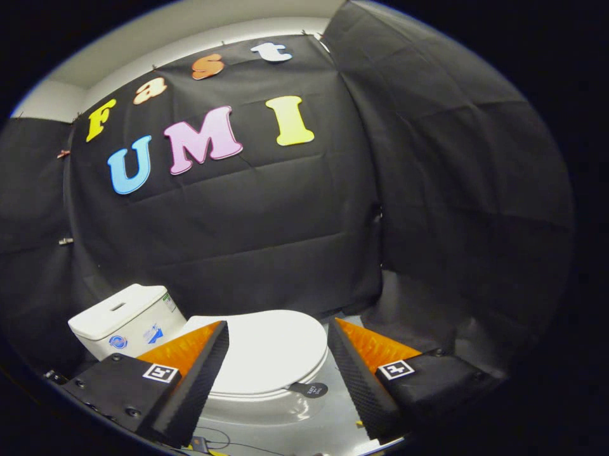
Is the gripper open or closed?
It is open.
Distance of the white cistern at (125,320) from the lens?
314 mm
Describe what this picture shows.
A gripper with two fingers points toward a white toilet with its lid down, in front of black cloth hung with colourful letters spelling "Fast UMI".
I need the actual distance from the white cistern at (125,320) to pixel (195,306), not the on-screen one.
572 mm
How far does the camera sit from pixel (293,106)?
768 mm
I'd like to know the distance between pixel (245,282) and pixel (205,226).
327 mm
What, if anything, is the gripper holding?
The gripper isn't holding anything.
